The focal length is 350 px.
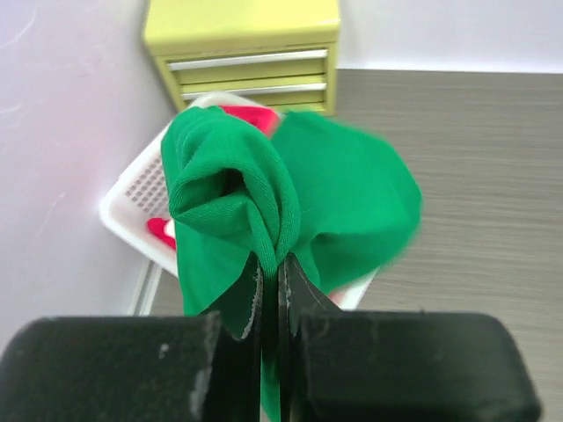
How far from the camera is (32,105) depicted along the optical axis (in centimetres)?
34.2

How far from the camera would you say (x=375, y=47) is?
2.132ft

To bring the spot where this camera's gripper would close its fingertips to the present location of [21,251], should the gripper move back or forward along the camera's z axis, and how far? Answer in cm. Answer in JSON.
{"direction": "forward", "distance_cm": 19.2}

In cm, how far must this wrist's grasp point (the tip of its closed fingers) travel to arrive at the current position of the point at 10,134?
32.0

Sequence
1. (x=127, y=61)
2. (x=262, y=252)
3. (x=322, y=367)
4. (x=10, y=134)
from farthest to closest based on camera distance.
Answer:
1. (x=127, y=61)
2. (x=10, y=134)
3. (x=262, y=252)
4. (x=322, y=367)

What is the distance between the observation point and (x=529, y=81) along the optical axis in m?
0.617

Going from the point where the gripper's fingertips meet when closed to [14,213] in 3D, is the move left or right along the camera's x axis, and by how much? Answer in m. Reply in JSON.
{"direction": "left", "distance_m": 0.257}

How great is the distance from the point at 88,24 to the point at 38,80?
0.111 metres

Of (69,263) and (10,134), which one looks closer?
(10,134)

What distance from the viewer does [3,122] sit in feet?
1.030

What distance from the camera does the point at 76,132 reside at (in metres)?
0.402

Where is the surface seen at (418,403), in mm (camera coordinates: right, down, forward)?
(12, 16, 29)

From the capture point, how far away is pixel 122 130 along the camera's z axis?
0.488 meters

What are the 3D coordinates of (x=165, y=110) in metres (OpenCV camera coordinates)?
(-0.203, -0.179, 0.600)

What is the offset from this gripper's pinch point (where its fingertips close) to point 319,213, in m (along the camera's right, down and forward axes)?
(0.022, -0.018, 0.028)

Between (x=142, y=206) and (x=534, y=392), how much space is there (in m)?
0.522

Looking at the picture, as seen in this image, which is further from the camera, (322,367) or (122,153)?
(122,153)

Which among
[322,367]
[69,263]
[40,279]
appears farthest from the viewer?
[69,263]

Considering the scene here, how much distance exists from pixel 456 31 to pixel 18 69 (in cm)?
65.0

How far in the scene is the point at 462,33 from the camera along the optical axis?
1.984 ft

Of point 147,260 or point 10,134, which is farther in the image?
point 147,260

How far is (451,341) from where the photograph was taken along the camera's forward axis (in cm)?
3.3

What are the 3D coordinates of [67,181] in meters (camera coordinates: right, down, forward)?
(-0.247, -0.036, 0.393)

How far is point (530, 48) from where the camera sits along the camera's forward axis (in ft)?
2.009

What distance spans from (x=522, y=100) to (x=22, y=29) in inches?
28.40

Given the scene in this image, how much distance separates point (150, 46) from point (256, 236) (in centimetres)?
47.6

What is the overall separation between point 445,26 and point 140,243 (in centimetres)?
61.1
